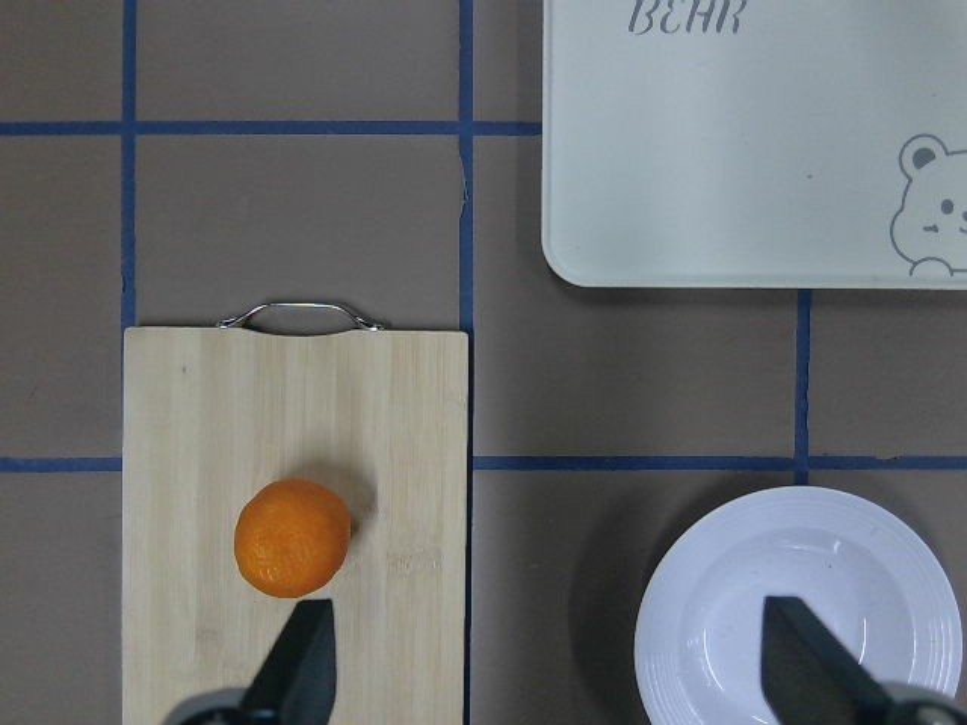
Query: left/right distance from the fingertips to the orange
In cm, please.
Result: left by 13.2 centimetres
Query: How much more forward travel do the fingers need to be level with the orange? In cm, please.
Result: 25.5 centimetres
